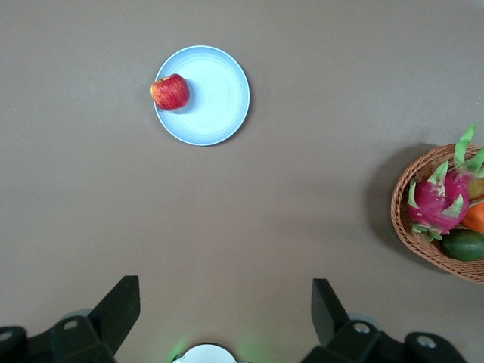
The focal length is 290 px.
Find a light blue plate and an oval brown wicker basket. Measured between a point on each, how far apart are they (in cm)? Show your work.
Light blue plate: pixel (213, 99), depth ≈ 61.6 cm
Oval brown wicker basket: pixel (404, 228), depth ≈ 60.7 cm
Offset in the image plane ≈ 48.2 cm
Depth offset = 61.6 − 60.7 = 0.9 cm
Distance = √(offset in the image plane² + depth offset²) = √(48.2² + 0.9²) = 48.2 cm
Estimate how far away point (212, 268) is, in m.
0.690
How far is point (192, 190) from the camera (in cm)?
65.8
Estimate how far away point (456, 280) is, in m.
0.684
